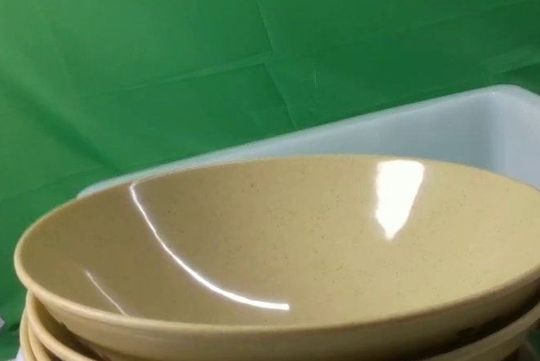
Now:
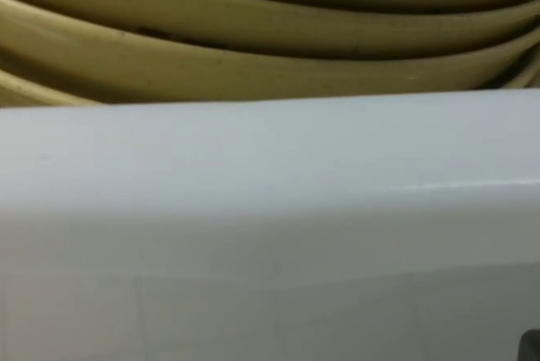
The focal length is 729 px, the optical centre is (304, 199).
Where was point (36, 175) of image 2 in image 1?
out of view
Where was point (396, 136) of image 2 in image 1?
out of view
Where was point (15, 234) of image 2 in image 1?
out of view
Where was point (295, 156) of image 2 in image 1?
out of view
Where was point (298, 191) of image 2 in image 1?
out of view
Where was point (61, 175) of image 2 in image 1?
out of view
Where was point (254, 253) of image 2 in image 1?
out of view
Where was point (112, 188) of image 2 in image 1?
out of view
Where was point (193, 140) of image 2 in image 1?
out of view
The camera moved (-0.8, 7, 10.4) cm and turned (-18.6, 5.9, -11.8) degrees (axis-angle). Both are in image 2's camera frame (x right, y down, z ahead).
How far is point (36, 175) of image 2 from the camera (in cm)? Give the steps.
In image 1: out of view, so can't triangulate
Estimated depth ≈ 14.2 cm
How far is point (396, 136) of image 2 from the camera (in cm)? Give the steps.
In image 1: out of view, so can't triangulate
Estimated depth ≈ 15.1 cm
